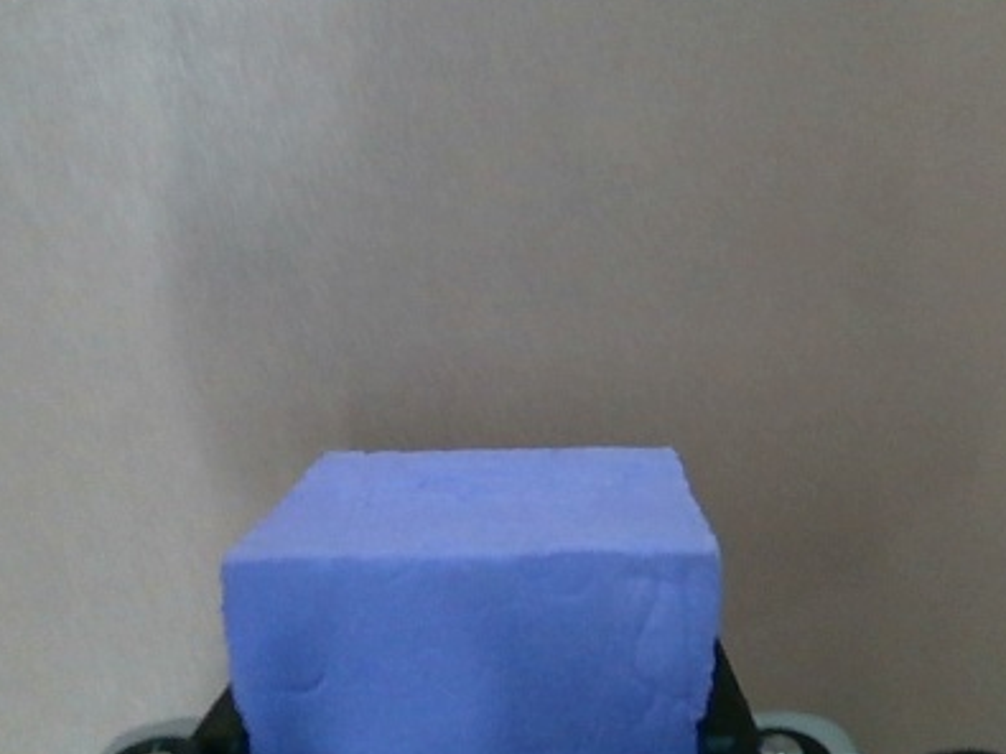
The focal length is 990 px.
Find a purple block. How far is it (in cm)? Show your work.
Position in the image: (469, 633)
Opposite edges: (233, 673), (709, 673)
Span in pixels = 709 - 233 = 476 px
Actual span ≈ 6.0 cm
Distance = focal length * actual span / span in pixels = 990 * 6.0 / 476 = 12.5 cm
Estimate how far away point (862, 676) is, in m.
0.21
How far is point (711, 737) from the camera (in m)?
0.12
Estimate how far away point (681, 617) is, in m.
0.12
